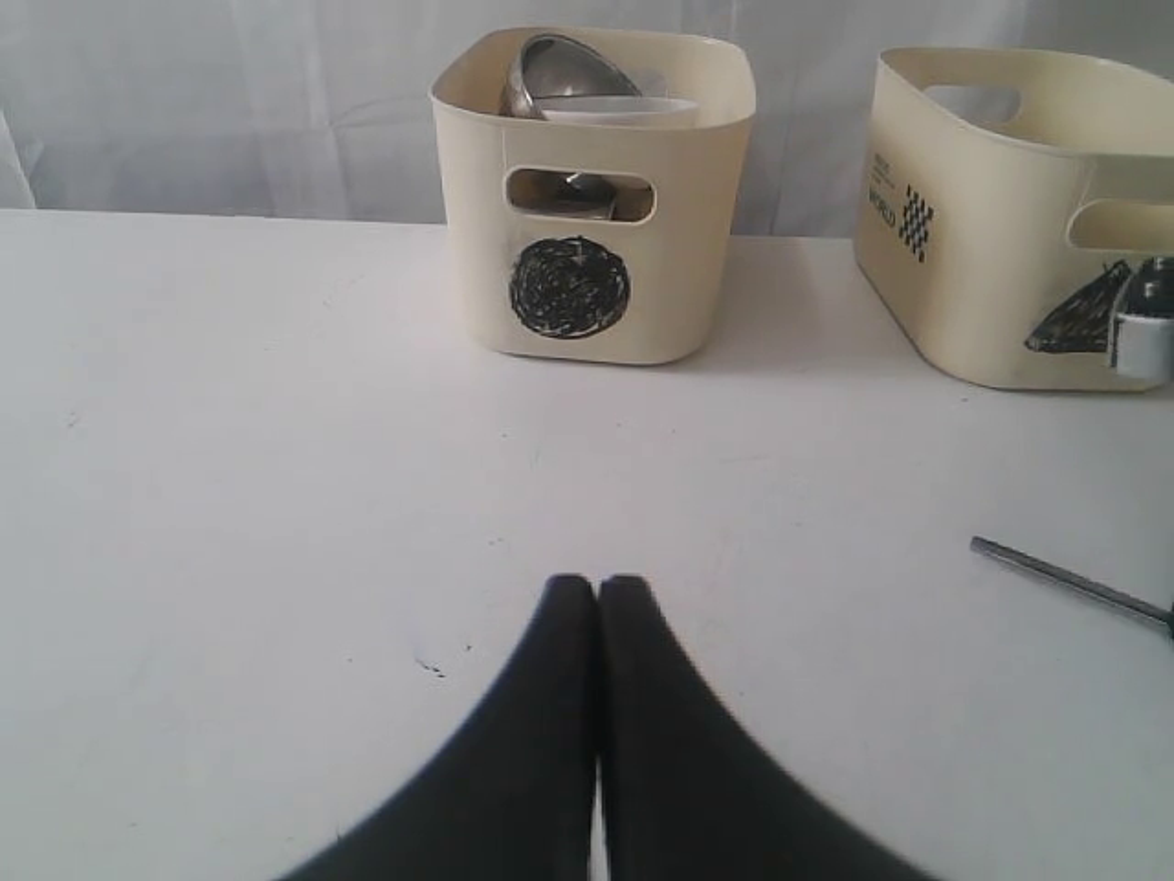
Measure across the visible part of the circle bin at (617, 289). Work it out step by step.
True size ≈ 18.5 cm
Edges: (442, 186), (732, 203)
Size in the image = √((732 − 442)² + (203 − 186)²) = 290 px
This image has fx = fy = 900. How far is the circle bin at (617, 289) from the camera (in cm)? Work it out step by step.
Distance from the camera = focal length × true size ÷ size in the image = 900 × 18.5 ÷ 290 = 57.4 cm
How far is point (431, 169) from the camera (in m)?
0.875
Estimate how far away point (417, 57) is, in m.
0.843
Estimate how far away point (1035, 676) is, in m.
0.373
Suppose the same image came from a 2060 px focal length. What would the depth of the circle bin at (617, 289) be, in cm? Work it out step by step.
Distance from the camera = focal length × true size ÷ size in the image = 2060 × 18.5 ÷ 290 = 131.4 cm
